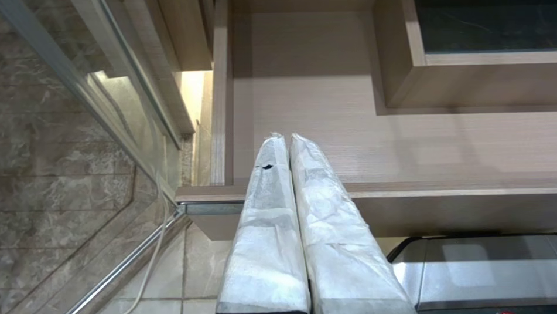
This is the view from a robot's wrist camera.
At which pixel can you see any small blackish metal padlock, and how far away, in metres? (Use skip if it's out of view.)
skip
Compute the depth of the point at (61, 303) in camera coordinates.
Roughly 0.65 m.
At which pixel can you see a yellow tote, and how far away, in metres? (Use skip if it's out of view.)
skip
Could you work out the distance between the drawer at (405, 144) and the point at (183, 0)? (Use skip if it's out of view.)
Roughly 0.38 m.
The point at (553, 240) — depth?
Roughly 0.54 m.
